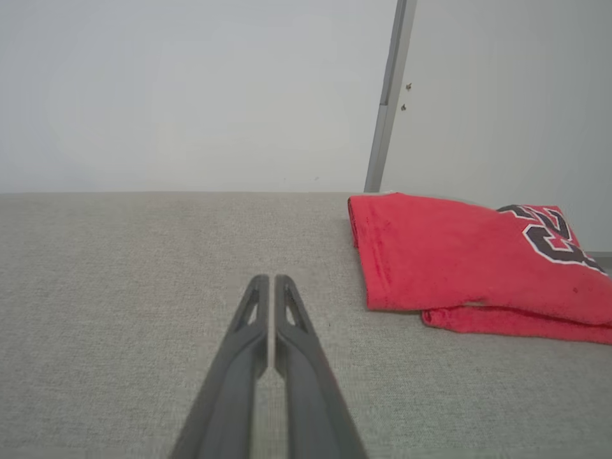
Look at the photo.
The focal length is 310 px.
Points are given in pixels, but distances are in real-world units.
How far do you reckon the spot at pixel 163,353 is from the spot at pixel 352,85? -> 0.544m
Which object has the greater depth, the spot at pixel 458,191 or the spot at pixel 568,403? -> the spot at pixel 458,191
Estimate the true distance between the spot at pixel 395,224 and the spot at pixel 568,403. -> 0.173m
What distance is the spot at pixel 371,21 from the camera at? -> 0.535m
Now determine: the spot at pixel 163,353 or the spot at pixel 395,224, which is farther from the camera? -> the spot at pixel 395,224
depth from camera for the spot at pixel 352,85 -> 0.578m
